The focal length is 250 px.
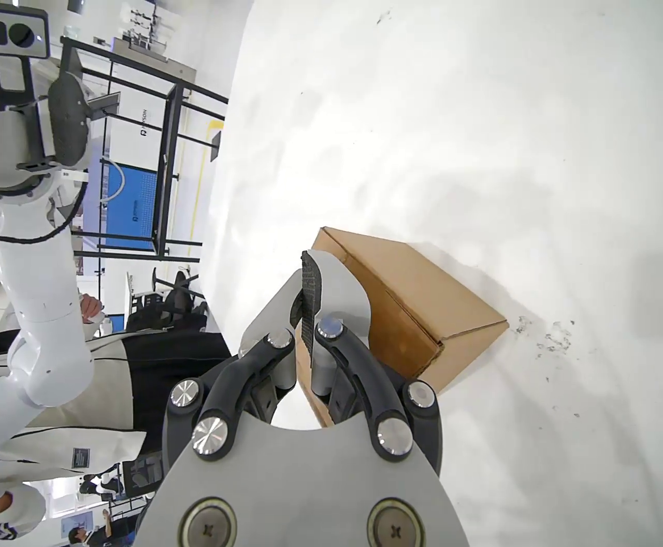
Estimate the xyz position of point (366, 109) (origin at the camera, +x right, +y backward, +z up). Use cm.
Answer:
(4.3, -21.0, 13.5)

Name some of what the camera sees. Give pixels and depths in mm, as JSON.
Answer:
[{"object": "carton", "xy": [409, 295], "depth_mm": 105}]

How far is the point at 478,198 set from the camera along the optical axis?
14.0 centimetres

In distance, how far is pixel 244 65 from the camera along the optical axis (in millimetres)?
432

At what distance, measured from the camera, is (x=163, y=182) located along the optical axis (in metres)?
1.086

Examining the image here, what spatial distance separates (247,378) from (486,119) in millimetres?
179

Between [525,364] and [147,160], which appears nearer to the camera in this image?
[525,364]

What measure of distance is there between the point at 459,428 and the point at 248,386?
0.144m

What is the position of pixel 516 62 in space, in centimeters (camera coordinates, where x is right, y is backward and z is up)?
(11.0, -12.3, 11.2)

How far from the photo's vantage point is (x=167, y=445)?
6.0 centimetres

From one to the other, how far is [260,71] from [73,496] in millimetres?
4929

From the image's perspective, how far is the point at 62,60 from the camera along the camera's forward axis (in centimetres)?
79.5

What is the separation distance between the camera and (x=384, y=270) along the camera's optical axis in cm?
11.3

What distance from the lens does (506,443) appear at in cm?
12.3

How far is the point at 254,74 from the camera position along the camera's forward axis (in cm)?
39.6

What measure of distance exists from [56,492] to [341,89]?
511.8cm

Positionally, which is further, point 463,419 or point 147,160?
point 147,160
